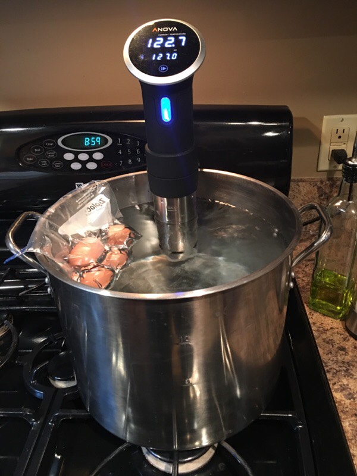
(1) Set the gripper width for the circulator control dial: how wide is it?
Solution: About 0.090 metres across.
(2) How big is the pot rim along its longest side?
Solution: About 0.267 metres, I think.
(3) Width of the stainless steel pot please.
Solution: About 0.336 metres, judging by the image.
